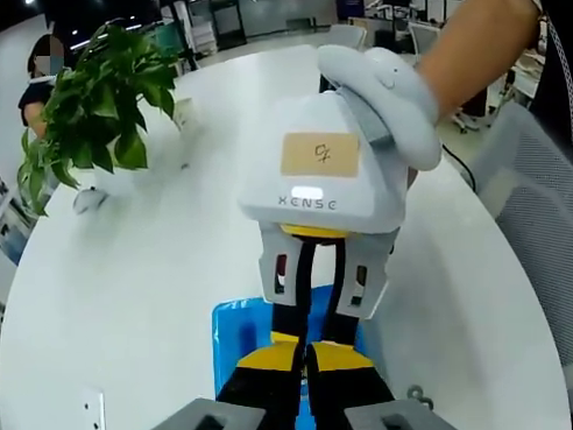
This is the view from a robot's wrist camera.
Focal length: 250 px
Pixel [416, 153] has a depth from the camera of 74 millimetres.
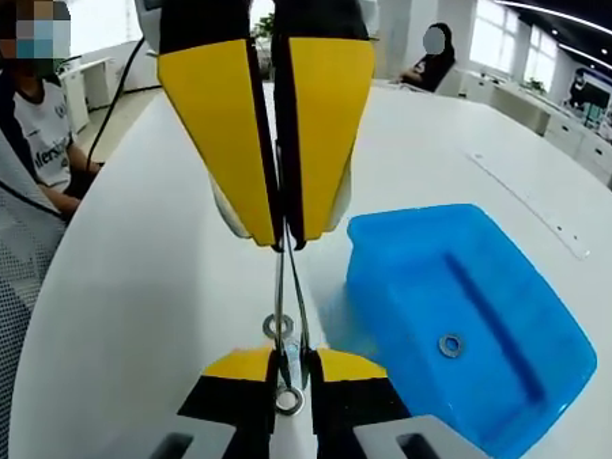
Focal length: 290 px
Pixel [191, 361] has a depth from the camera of 149 millimetres.
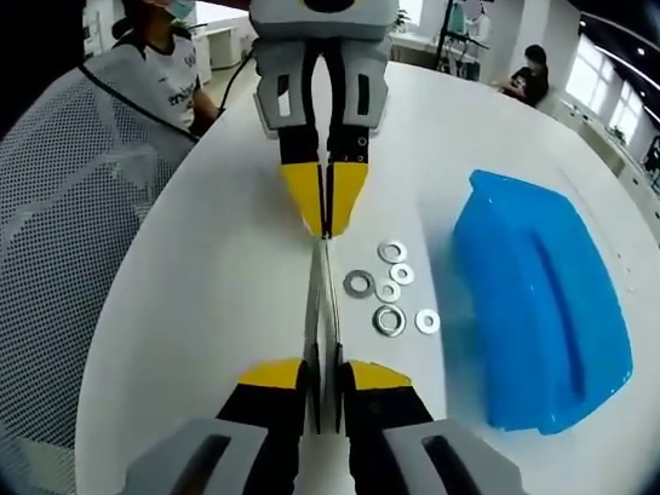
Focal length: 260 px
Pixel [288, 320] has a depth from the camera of 138 millimetres.
